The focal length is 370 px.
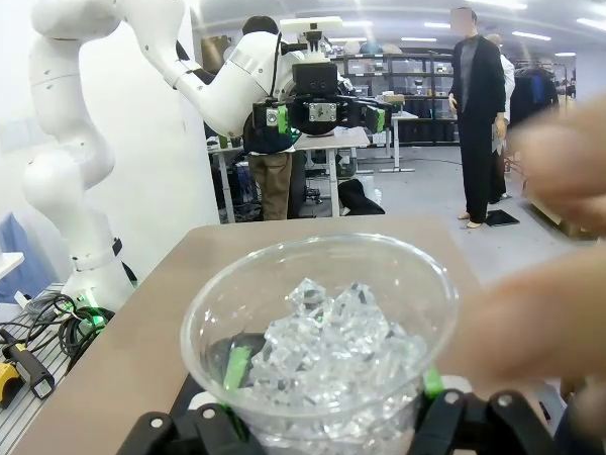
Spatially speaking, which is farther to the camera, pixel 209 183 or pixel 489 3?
pixel 489 3

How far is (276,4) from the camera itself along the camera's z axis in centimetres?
473.6

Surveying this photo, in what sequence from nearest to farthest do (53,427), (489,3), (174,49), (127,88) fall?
(53,427) → (174,49) → (127,88) → (489,3)

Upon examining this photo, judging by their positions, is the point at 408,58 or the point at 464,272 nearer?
the point at 464,272

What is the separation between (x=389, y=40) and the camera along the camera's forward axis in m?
5.138

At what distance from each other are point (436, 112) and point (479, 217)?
10.174 ft

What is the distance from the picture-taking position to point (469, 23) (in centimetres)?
252.7

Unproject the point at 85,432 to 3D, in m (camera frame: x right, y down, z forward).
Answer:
(-0.241, 0.225, 0.312)

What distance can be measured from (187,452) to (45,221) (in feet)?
8.312

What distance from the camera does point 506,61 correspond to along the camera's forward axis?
2820mm

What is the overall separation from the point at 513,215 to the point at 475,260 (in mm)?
1045

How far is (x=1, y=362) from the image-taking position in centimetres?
56.3

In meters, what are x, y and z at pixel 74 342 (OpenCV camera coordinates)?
(-0.475, 0.235, 0.636)

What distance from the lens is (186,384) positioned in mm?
382

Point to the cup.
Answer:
(322, 336)

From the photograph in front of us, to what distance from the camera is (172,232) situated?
1880 mm

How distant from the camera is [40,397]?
1.652ft

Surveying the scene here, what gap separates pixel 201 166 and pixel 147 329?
59.11 inches
